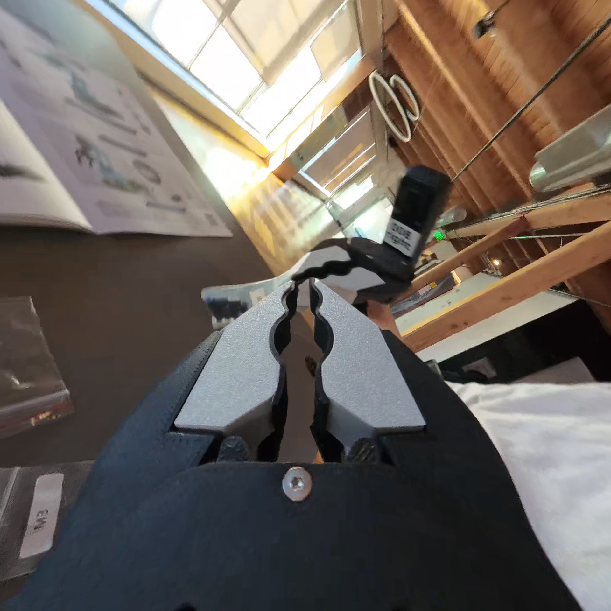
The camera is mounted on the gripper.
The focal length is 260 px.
Which is at less depth: pixel 201,123 or pixel 65,432?
pixel 65,432
which is deeper pixel 206,560 or pixel 533,438
pixel 533,438
How much distance separates the camera from pixel 209,54 in centimeters? A rough figure will do.
about 353 centimeters
Along the viewing direction, how far away is pixel 165,159 in centimeters? A rough figure will do.
about 38 centimeters
